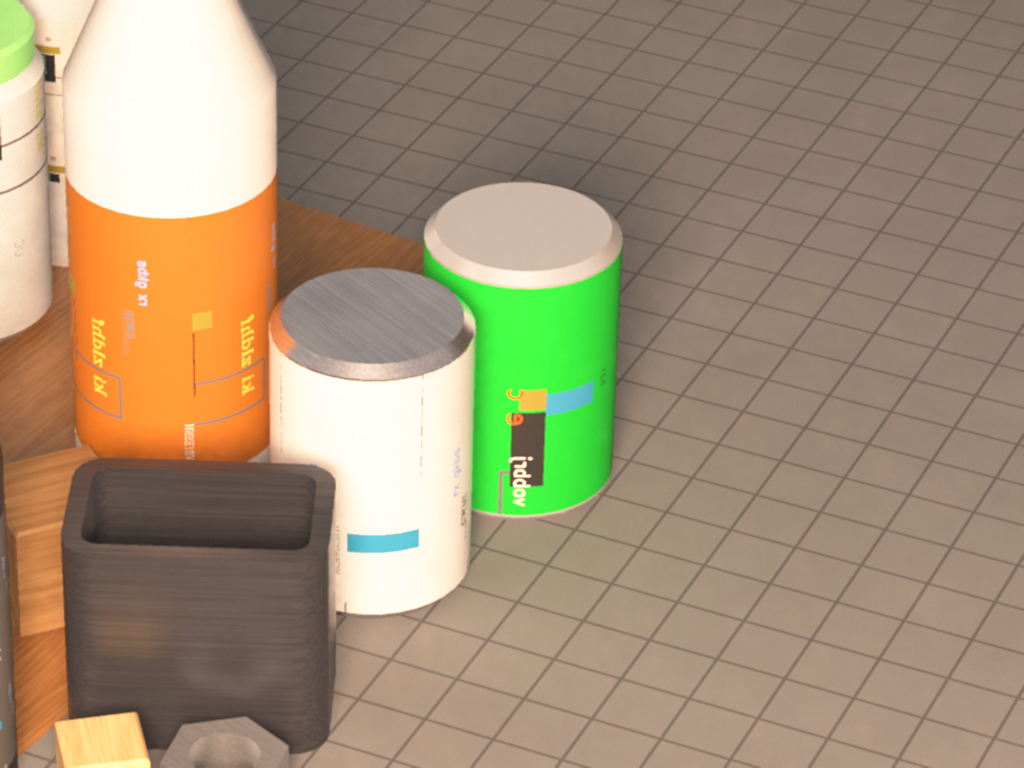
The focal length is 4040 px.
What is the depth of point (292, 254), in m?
1.698
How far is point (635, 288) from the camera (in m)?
1.682
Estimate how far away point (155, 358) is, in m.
1.454
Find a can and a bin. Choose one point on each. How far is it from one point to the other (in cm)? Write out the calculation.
Can: at (535, 340), depth ~ 148.8 cm
Bin: at (201, 595), depth ~ 137.4 cm
Difference across the image ~ 14.4 cm
Depth difference = 148.8 - 137.4 = 11.4 cm
Straight-line distance = sqrt(difference across the image**2 + depth difference**2) = sqrt(14.4**2 + 11.4**2) = 18.4 cm
